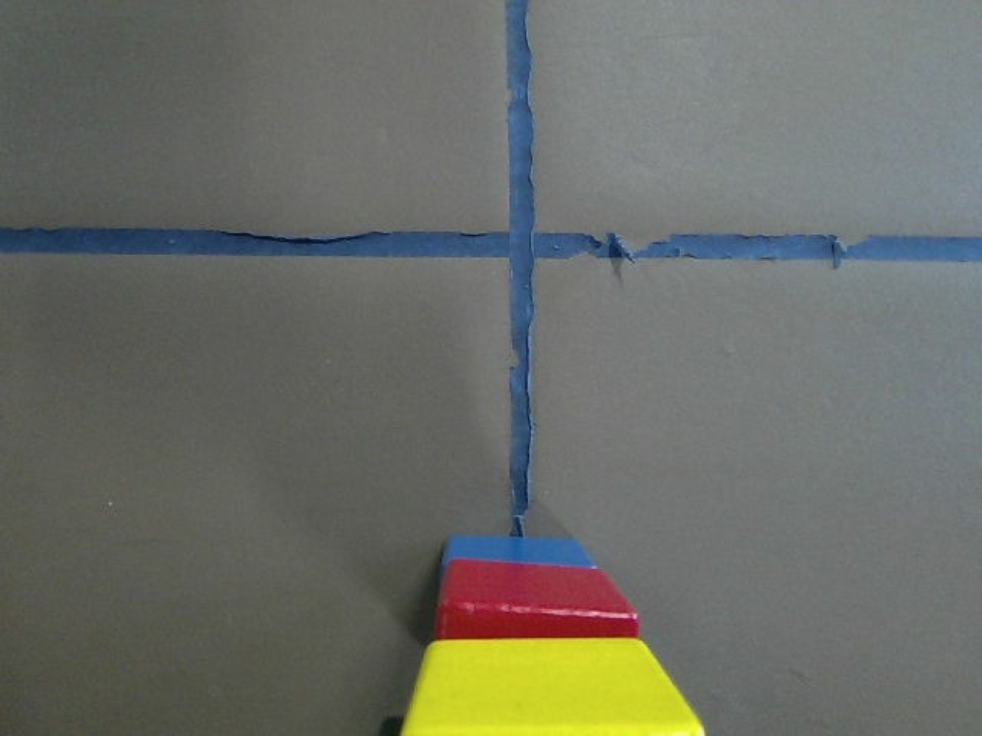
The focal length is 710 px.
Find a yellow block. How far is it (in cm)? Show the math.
Pixel: (488, 686)
Edges: (416, 686), (675, 686)
Span in the image = 675 − 416 = 259 px
Physical span ≈ 5.4 cm
Distance from the camera = focal length × physical span / span in the image = 710 × 5.4 / 259 = 14.8 cm
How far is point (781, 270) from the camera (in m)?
0.286
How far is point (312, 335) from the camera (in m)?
0.278
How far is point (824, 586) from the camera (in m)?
0.280
